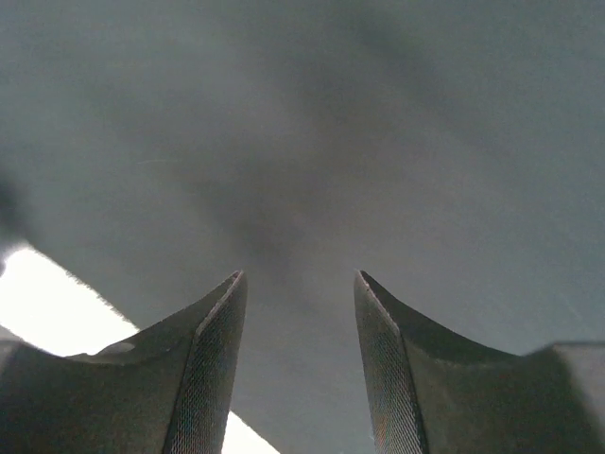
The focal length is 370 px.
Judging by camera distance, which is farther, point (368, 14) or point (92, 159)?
point (92, 159)

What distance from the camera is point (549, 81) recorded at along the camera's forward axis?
16.0cm

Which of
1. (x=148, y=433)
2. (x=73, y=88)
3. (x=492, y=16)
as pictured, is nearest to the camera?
(x=148, y=433)

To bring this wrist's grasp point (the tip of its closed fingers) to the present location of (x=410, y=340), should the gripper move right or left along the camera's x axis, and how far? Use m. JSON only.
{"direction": "right", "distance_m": 0.025}

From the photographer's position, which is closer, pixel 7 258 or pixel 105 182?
pixel 105 182

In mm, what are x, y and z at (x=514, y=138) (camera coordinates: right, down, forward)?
(99, -43, 172)

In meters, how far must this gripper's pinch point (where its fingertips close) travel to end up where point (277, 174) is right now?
0.071

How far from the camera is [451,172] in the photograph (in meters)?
0.184

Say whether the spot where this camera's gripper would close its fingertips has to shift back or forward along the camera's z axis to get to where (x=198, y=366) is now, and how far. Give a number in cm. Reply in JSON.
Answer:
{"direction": "back", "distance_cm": 6.7}

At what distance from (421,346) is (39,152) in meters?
0.236

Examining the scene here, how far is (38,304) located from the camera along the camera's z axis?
0.883ft

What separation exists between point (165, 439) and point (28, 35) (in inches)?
8.36

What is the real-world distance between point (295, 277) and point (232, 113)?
0.100 m

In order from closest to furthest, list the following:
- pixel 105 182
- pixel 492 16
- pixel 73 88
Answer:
pixel 492 16 < pixel 73 88 < pixel 105 182

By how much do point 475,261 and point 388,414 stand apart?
0.137m

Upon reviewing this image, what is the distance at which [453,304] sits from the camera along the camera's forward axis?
216 millimetres

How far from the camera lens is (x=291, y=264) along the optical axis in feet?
0.727

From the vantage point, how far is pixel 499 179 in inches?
7.15

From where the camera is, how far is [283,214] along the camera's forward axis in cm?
20.8

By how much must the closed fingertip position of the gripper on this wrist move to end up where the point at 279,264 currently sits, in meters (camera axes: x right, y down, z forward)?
(-0.013, 0.001, 0.074)

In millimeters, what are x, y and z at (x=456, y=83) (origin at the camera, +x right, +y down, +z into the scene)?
(69, -66, 166)

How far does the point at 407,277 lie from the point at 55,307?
9.80 inches

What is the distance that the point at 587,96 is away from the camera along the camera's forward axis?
0.161m

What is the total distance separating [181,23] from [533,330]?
0.251 m

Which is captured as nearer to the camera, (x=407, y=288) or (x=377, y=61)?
(x=377, y=61)

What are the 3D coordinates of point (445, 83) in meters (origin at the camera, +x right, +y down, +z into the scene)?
(0.065, -0.067, 0.167)

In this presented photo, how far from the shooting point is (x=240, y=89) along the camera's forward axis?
0.181 meters
